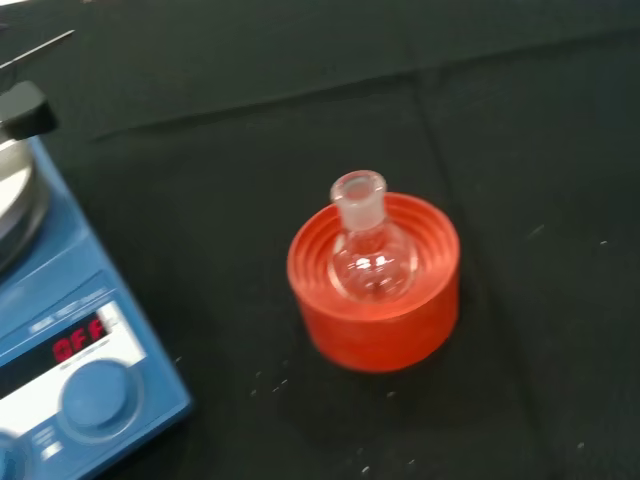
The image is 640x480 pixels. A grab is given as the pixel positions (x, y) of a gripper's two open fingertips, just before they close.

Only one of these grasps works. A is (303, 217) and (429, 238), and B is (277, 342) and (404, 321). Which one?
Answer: A

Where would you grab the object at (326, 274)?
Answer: [[299, 219], [430, 201]]

